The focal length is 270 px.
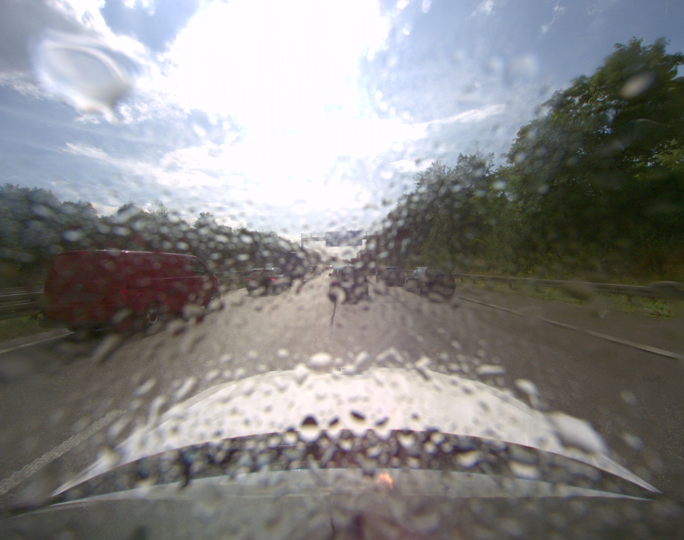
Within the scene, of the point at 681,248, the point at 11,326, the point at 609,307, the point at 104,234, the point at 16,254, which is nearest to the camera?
the point at 11,326

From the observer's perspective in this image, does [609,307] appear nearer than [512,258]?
Yes

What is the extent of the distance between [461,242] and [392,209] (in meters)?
28.8

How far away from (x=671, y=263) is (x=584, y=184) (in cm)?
521

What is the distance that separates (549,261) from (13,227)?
218ft

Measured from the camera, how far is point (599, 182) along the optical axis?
13.9m

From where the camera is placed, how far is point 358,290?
11.8 meters

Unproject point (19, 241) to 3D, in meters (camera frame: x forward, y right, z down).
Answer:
(49.43, -57.94, -5.07)

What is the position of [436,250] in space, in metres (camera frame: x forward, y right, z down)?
(41.54, 14.49, -2.87)

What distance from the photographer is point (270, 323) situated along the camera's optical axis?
7.25m

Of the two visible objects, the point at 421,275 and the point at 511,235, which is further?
the point at 511,235

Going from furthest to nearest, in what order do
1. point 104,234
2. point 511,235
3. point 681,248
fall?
point 104,234
point 511,235
point 681,248

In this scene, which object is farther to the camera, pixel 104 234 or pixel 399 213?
pixel 104 234

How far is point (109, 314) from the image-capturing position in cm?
574

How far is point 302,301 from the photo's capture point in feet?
38.8

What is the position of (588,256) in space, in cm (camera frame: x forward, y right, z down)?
(1452, 1321, -73)

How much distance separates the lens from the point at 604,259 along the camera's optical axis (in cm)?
1395

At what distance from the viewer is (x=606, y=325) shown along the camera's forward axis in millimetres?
6400

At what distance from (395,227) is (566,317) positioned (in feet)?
199

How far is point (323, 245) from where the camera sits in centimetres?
5969

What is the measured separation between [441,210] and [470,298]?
27647 millimetres

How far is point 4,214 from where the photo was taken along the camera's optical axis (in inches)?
1617

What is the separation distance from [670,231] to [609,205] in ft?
13.1
